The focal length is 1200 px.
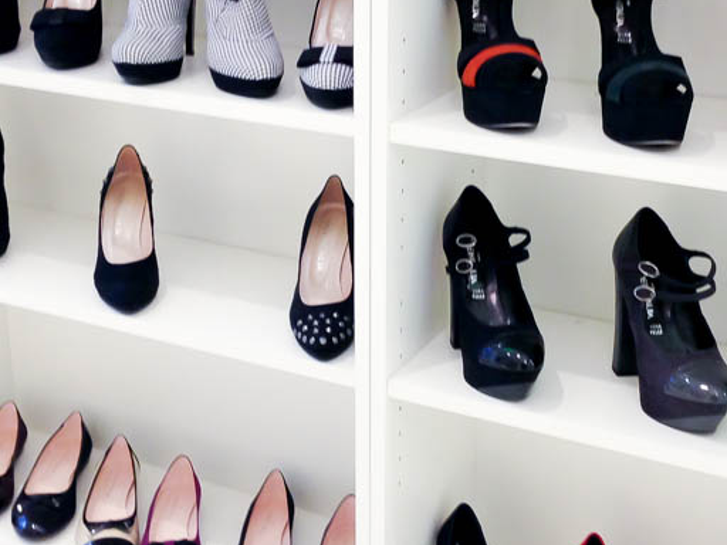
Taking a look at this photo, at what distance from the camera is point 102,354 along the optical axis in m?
2.19

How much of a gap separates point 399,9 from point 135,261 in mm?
599

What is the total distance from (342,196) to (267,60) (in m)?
0.31

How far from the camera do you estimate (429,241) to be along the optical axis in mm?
1591

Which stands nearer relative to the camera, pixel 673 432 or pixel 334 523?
pixel 673 432

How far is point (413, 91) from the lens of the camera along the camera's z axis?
4.82 feet

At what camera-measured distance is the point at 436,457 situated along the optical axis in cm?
172

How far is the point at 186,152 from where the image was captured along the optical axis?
6.48 ft

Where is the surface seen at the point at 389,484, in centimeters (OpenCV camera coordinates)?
(4, 28, 160)

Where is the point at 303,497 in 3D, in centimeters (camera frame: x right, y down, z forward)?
(-10, 38, 206)

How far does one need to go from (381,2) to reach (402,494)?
26.6 inches

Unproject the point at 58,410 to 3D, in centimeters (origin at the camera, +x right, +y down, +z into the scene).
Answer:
(-58, 26, 228)

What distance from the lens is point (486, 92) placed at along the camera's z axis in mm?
1368

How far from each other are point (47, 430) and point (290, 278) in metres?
0.71

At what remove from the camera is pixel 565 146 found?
1327mm

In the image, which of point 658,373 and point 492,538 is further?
point 492,538

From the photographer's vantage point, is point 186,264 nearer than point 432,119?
No

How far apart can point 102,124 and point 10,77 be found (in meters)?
0.37

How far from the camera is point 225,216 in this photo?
1979 mm

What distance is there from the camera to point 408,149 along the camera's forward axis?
148 cm

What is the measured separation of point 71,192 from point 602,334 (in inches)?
38.7
